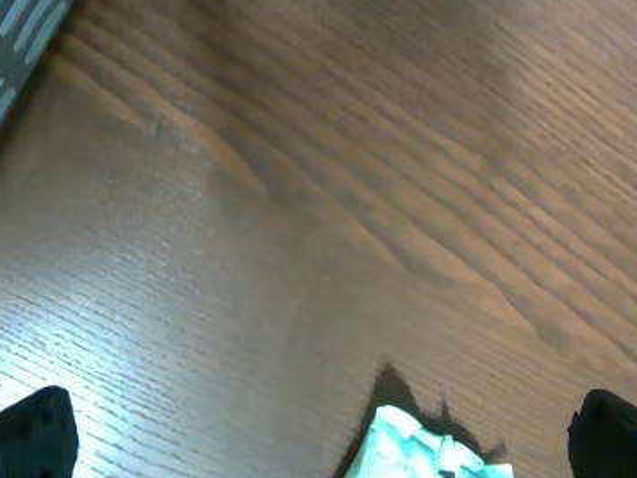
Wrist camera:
[request] Does the spot at (404, 163) or the spot at (6, 222) sit farther from the camera?
[reply] the spot at (404, 163)
[request] How far do you reckon the spot at (404, 163) is from the spot at (138, 250)?
[reply] roughly 13.5 cm
[request] Work out how far the spot at (391, 459) is from the camera's viewpoint.
[reply] roughly 27.0 cm
[request] How far back from the lens is the spot at (138, 250)?
[reply] roughly 26.4 cm
[request] Give the depth of the spot at (9, 166) relative to the camera.
[reply] roughly 25.1 cm
